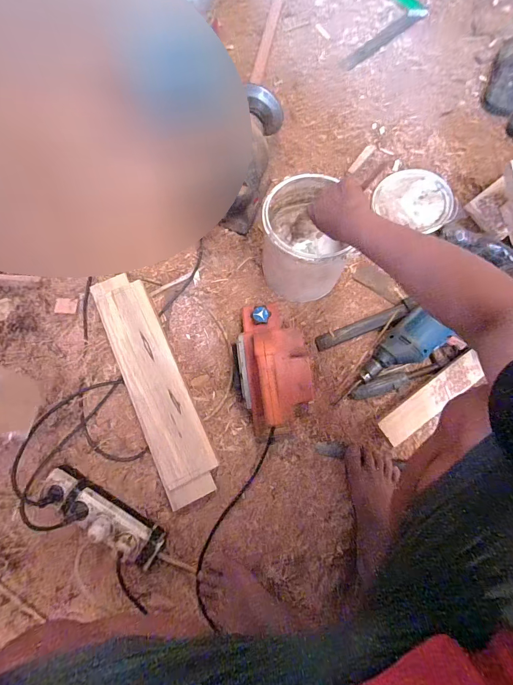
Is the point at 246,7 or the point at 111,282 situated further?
the point at 246,7

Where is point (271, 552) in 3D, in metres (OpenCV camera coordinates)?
(0.028, 0.384, 0.614)

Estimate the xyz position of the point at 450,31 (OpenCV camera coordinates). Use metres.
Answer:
(0.578, -0.923, 0.937)

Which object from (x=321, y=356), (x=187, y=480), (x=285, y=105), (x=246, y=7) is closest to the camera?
(x=187, y=480)

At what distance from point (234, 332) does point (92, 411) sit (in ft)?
1.084

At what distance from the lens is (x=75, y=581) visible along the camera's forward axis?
0.639 meters

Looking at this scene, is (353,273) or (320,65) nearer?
(353,273)

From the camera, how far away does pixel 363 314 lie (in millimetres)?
736

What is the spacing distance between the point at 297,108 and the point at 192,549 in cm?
108.9

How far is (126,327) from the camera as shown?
26.77 inches

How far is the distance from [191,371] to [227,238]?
327 millimetres

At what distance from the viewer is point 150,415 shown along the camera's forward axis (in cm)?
63.3

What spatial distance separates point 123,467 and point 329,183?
0.672 m

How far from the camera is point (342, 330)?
701 millimetres

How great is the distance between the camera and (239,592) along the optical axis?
0.610 meters

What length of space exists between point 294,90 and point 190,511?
42.70 inches

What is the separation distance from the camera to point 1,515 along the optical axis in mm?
665

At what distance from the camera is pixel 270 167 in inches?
32.87

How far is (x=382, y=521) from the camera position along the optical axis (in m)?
0.594

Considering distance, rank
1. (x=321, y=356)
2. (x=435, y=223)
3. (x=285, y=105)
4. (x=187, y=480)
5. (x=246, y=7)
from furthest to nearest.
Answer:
(x=246, y=7)
(x=285, y=105)
(x=435, y=223)
(x=321, y=356)
(x=187, y=480)

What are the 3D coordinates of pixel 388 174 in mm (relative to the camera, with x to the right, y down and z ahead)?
(339, -431, 824)

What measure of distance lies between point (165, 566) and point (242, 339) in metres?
0.460

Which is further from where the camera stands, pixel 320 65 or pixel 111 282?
pixel 320 65
